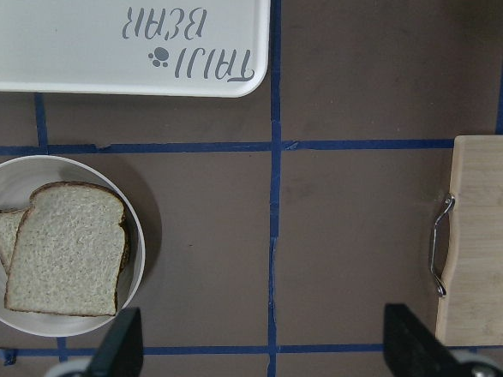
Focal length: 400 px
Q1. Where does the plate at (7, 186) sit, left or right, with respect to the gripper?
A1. I'm going with left.

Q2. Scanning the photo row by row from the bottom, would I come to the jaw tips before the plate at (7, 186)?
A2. Yes.

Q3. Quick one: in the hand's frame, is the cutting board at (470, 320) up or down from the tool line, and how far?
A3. Move 13.8 cm down.

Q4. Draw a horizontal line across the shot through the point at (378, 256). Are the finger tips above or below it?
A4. In the shot, the finger tips are below the point at (378, 256).

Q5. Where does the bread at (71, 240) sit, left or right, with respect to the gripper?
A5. I'm going with left.

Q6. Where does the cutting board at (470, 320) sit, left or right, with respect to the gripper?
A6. I'm going with right.

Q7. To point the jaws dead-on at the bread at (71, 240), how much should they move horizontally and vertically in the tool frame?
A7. Go 16.7 cm left and 3.4 cm down.

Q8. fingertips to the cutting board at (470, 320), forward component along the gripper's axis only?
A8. 26.7 cm ahead.

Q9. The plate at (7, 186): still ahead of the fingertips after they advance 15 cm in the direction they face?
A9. yes

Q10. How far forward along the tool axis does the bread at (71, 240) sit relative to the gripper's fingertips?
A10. Around 22.5 cm forward.

